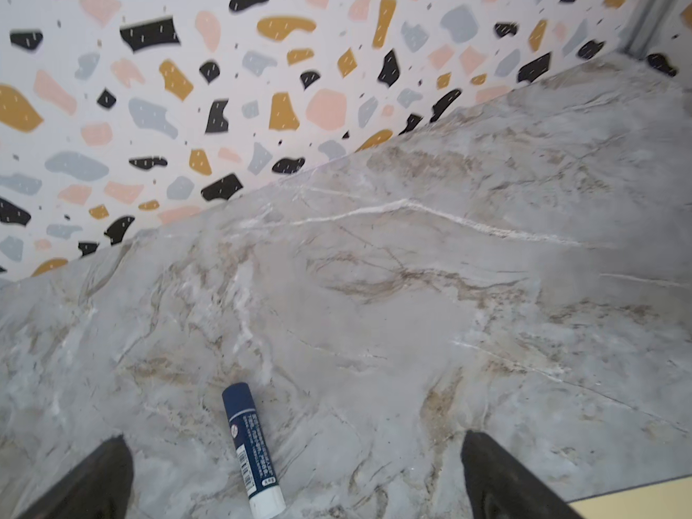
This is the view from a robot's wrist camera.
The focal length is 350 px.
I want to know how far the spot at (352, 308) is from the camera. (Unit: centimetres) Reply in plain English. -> The spot at (352, 308) has a depth from the camera of 36.7 cm.
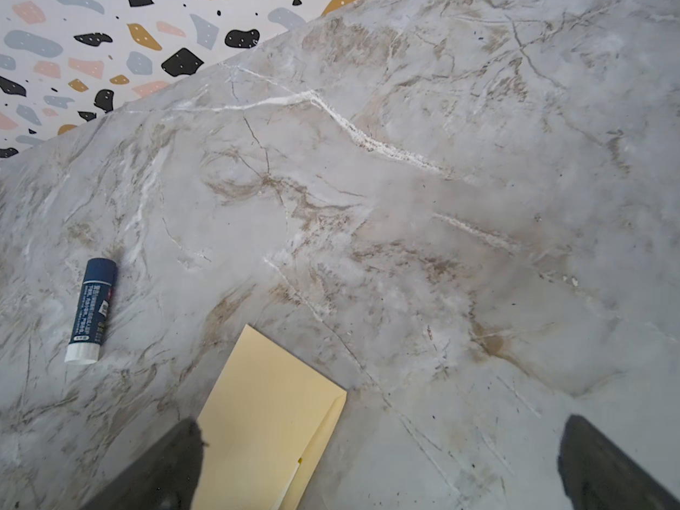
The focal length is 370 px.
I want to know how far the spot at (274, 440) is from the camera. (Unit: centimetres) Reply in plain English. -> The spot at (274, 440) has a depth from the camera of 28.3 cm.
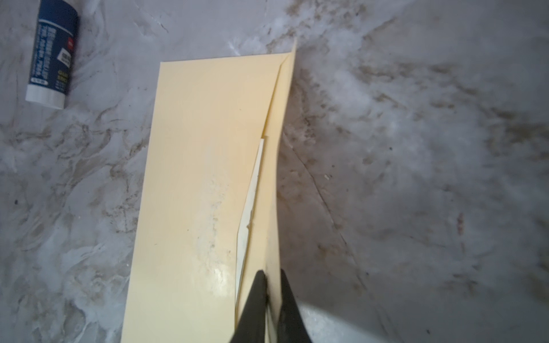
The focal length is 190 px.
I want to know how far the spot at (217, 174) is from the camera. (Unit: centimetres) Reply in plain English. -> The spot at (217, 174) has a depth from the camera of 13.2 cm.
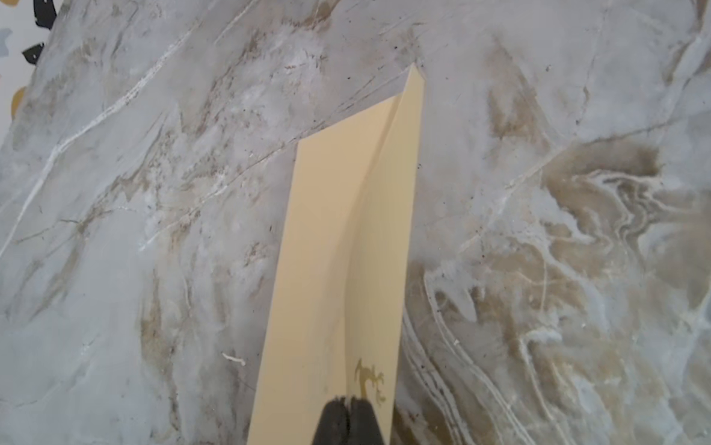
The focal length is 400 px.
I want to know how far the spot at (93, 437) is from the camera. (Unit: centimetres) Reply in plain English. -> The spot at (93, 437) has a depth from the camera of 27.9 cm.
